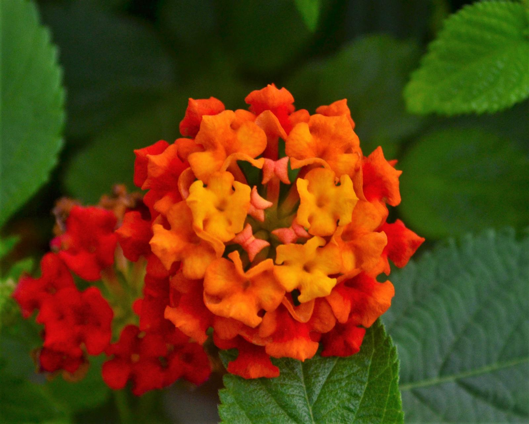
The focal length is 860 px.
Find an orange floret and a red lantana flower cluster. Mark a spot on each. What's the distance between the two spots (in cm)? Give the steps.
Orange floret: pixel (240, 289), depth ~ 9.4 cm
Red lantana flower cluster: pixel (97, 313), depth ~ 10.8 cm
Offset in the image plane ~ 1.9 cm
Depth offset = 10.8 - 9.4 = 1.4 cm
Distance = sqrt(offset in the image plane**2 + depth offset**2) = sqrt(1.9**2 + 1.4**2) = 2.4 cm
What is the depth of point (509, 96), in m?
0.12
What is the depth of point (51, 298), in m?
0.11
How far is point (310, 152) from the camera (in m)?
0.10
